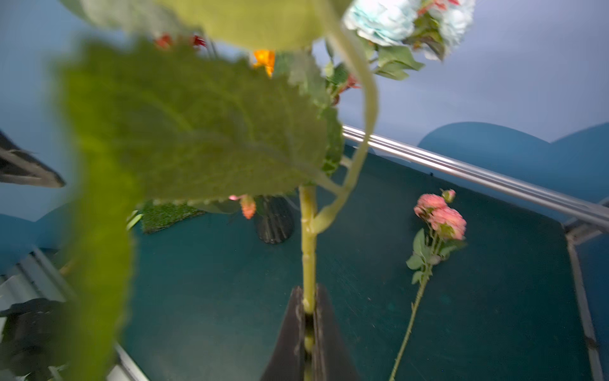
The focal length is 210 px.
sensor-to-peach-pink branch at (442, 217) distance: 530 mm
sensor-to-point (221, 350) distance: 431 mm
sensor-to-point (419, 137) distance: 582 mm
